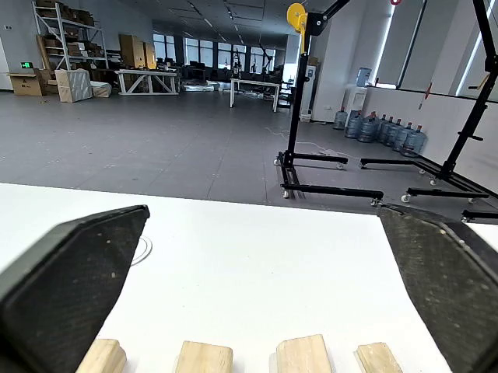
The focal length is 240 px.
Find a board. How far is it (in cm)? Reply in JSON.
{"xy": [299, 355], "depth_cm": 17.2}
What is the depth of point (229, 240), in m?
0.309
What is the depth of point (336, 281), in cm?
26.6
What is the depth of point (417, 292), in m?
0.073
